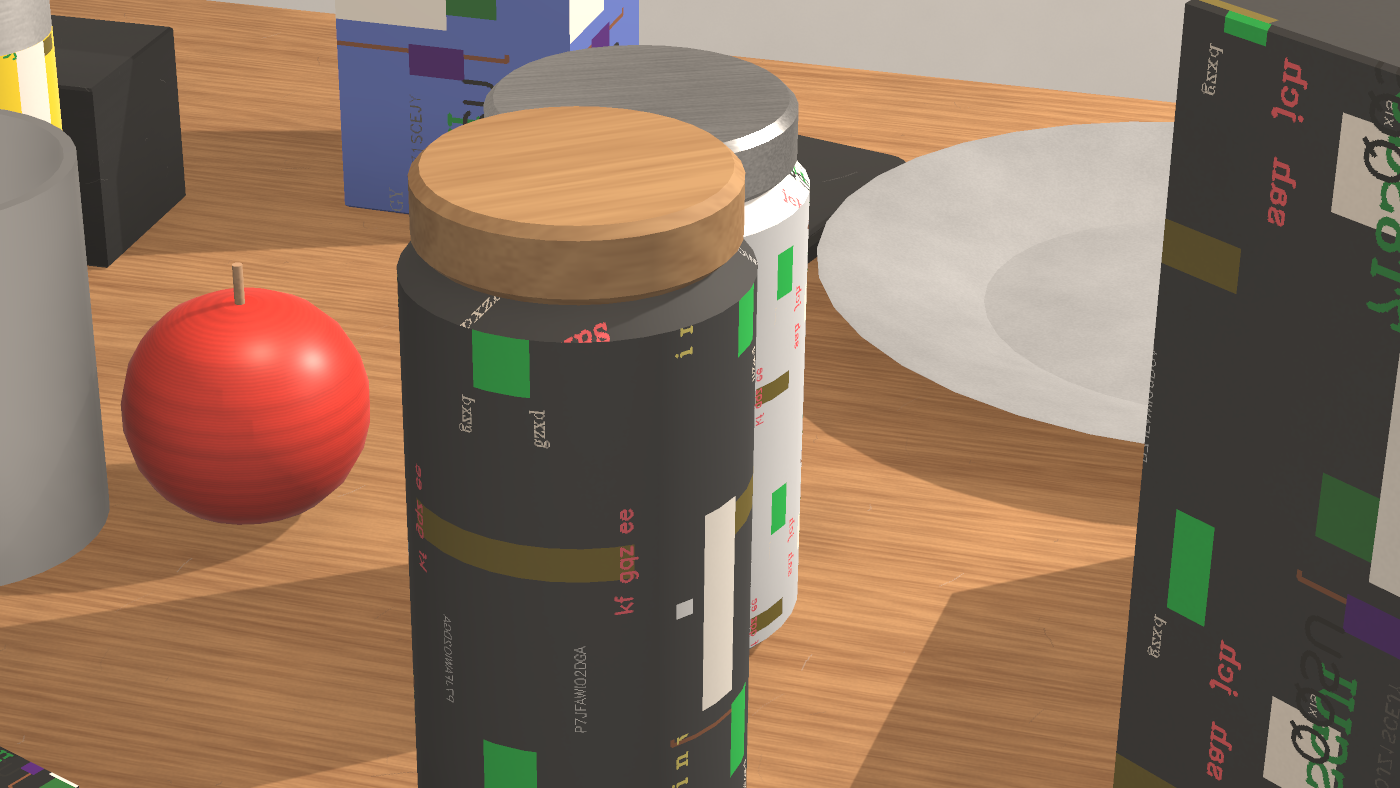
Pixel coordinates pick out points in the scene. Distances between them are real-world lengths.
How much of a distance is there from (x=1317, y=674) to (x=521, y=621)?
15.2 centimetres

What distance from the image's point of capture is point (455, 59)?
0.85m

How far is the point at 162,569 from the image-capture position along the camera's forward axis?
2.239 ft

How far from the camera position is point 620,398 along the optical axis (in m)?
0.50

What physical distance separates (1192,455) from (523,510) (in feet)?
0.42

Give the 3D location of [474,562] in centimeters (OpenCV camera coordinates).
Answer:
(-4.1, 3.1, 51.7)

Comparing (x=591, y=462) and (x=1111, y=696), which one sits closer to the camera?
(x=591, y=462)

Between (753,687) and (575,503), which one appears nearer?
(575,503)

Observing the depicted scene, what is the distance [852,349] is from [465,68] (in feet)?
0.49

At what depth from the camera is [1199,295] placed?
1.414ft

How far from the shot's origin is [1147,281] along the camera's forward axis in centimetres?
82.8

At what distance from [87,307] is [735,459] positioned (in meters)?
0.22

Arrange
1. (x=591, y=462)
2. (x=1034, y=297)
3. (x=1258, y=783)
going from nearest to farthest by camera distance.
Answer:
(x=1258, y=783)
(x=591, y=462)
(x=1034, y=297)

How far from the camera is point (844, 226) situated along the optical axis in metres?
0.83

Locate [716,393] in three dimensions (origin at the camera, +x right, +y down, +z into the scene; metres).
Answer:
(0.003, 0.000, 0.509)

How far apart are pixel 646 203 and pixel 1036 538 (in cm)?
23.5

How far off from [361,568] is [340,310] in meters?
0.15

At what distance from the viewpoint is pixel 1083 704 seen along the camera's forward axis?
2.080 ft

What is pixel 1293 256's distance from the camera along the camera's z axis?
0.41m

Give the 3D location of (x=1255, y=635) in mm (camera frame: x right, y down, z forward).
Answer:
(87, 38, 443)

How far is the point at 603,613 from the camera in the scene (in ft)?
1.70

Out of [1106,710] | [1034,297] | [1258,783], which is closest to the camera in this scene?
[1258,783]

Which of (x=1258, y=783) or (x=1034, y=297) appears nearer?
(x=1258, y=783)
